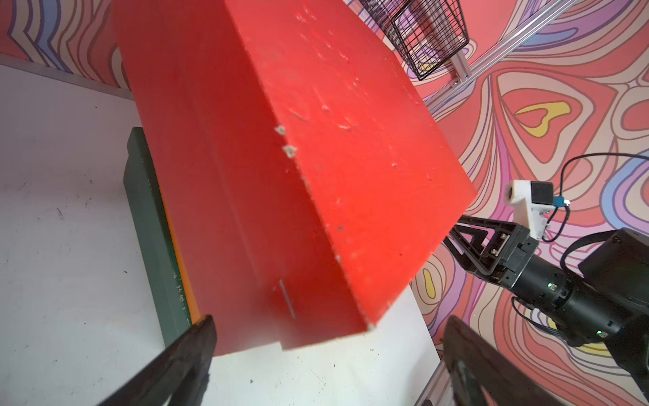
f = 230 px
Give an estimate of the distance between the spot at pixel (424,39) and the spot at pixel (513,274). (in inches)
20.9 in

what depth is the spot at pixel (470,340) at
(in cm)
7.8 cm

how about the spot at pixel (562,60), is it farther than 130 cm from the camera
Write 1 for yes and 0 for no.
0

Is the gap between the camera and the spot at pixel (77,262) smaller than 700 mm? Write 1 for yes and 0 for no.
1

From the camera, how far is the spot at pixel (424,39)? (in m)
0.553 m

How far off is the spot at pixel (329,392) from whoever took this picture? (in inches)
16.5 in

